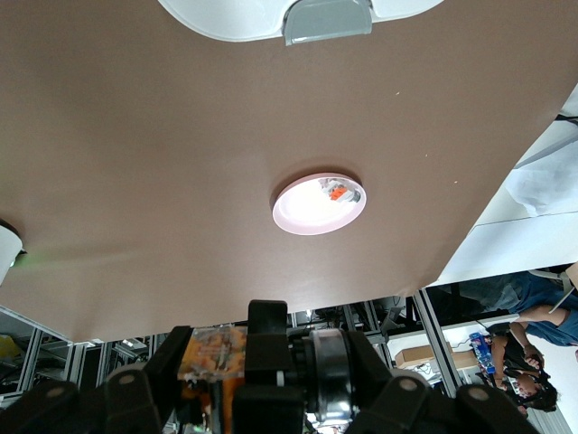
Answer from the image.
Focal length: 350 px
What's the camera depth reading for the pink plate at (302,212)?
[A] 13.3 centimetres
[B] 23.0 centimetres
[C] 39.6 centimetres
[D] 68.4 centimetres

D

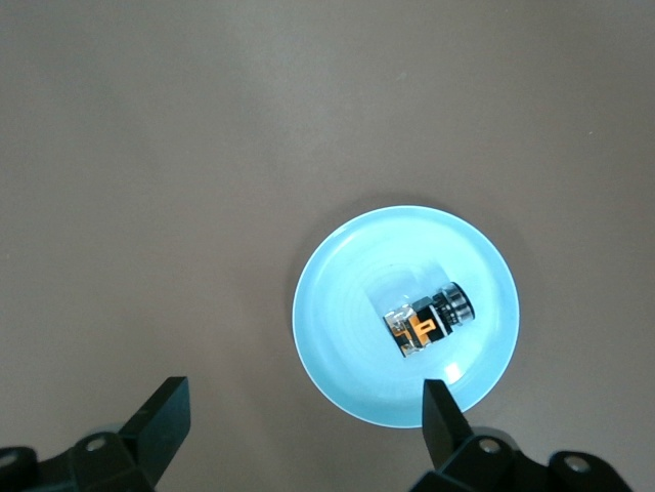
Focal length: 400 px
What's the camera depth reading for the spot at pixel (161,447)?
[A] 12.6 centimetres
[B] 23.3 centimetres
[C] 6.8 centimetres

A

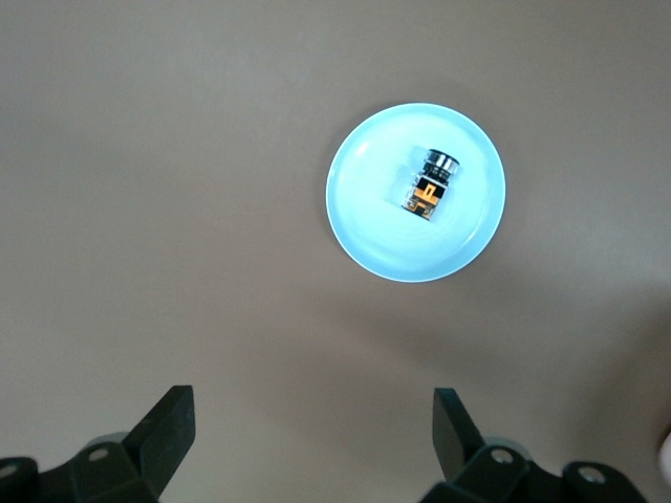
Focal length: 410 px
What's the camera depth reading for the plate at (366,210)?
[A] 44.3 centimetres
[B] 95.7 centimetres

A

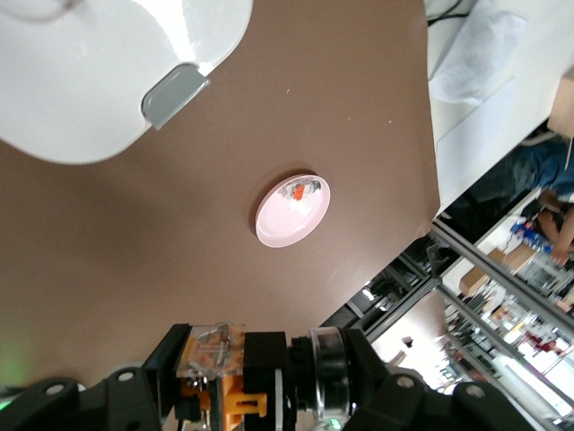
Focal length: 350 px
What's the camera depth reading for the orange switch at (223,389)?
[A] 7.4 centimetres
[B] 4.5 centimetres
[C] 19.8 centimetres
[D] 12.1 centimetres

D

